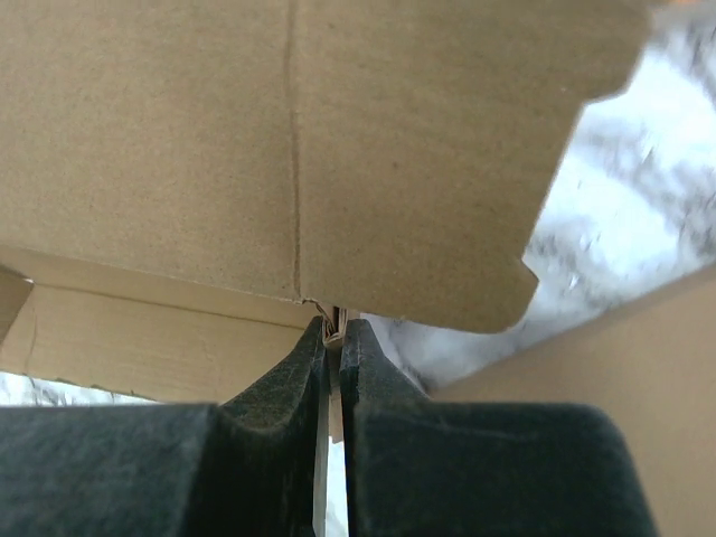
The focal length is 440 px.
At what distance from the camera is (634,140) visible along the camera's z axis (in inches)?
8.08

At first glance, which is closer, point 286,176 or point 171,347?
point 286,176

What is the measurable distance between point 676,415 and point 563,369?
0.155 ft

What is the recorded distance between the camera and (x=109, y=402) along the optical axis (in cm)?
29.2

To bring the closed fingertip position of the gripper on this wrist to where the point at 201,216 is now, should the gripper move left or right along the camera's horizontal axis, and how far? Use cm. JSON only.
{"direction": "left", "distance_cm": 2.8}

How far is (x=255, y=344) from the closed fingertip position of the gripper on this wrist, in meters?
0.053

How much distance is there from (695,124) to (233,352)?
0.757 feet

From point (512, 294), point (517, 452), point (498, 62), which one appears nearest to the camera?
point (517, 452)

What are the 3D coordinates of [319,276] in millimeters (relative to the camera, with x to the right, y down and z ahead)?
(-9, 1, 99)

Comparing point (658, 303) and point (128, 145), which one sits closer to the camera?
point (128, 145)

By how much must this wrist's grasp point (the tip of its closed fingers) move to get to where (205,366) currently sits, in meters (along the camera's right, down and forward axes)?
(-0.060, 0.023, 0.041)

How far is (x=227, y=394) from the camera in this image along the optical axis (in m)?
0.192

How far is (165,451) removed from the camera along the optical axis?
0.032m

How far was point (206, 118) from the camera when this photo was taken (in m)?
0.085

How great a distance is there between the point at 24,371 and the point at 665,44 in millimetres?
337

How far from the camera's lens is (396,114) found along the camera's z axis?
0.258 feet

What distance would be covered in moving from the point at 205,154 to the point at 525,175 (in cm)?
6.3

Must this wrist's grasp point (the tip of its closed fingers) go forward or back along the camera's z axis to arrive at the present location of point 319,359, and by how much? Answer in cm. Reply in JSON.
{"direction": "back", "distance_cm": 4.6}

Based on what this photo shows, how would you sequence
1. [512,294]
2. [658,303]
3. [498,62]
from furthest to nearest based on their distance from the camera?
[658,303] > [512,294] > [498,62]

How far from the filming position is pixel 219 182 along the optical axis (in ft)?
0.302

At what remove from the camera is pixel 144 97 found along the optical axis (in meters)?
0.085

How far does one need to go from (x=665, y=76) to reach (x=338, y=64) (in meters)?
0.198

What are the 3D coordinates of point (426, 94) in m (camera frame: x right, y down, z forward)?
(0.012, -0.031, 0.076)

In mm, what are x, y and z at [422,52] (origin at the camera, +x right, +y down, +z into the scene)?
(10, -36, 73)

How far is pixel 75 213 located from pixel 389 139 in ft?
0.254

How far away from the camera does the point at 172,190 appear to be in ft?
0.312

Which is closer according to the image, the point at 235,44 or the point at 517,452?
the point at 517,452
